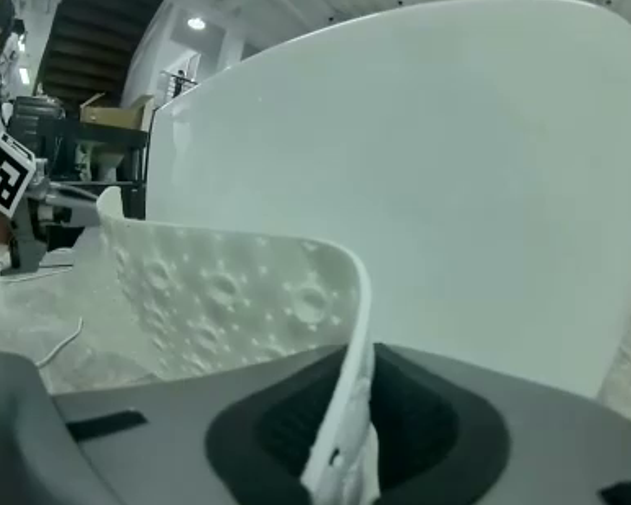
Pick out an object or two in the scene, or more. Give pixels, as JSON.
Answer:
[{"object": "mat", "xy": [221, 278]}]

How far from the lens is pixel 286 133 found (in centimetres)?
22.9

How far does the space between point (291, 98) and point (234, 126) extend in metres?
0.090

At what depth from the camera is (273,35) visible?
10.205 feet

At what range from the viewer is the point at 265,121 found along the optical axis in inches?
9.60

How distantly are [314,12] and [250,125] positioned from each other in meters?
3.805

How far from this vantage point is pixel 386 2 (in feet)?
6.684

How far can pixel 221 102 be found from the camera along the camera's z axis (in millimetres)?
288

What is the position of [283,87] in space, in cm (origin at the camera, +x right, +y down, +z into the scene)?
(-4.0, -16.9, 22.6)

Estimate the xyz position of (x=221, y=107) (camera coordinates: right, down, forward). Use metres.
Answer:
(-0.130, -0.184, 0.288)

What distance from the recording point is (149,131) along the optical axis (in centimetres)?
266.4

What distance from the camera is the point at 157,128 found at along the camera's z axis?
433 millimetres

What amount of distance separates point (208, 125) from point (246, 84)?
8.4cm

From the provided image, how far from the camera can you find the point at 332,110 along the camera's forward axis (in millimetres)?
197
